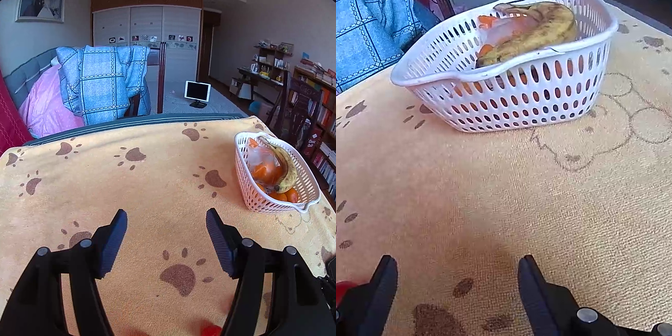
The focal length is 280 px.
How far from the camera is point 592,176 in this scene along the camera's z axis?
16.6 centimetres

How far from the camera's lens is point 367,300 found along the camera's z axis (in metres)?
0.078

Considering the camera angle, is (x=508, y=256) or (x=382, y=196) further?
(x=382, y=196)

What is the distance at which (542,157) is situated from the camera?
190 mm

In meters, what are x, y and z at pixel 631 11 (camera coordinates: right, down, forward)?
(0.789, -0.925, 1.354)

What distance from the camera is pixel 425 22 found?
2.491 ft

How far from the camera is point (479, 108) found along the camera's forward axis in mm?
185

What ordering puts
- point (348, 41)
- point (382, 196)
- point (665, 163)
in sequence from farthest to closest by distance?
point (348, 41)
point (382, 196)
point (665, 163)

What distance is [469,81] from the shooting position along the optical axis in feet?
0.462

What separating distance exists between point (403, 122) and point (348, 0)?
1.937 ft

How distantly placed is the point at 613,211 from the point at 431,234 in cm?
11.1

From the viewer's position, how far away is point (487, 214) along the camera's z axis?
0.551 feet

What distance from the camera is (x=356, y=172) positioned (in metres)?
0.250

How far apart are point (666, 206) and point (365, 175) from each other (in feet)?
0.804

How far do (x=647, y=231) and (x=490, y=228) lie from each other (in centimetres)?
8.9

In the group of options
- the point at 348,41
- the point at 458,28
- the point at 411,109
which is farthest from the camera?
the point at 348,41

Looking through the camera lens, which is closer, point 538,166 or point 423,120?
point 538,166

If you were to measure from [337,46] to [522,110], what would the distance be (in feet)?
2.154

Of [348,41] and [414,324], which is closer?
[414,324]

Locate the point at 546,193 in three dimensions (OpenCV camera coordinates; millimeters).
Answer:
(26, 15, 167)

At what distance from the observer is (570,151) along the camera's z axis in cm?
18.6

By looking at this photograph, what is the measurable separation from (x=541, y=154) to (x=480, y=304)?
10.7cm

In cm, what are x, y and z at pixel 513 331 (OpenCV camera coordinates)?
(0.7, 7.5, 11.4)
